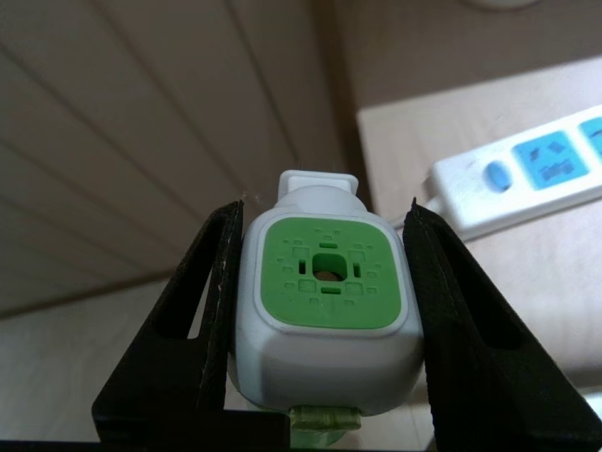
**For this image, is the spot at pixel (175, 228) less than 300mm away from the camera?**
no

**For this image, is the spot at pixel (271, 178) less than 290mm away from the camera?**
no

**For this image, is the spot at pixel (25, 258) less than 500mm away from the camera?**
no

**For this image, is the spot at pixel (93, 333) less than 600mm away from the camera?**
no

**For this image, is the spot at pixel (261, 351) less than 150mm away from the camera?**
yes

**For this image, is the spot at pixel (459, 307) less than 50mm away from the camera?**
no

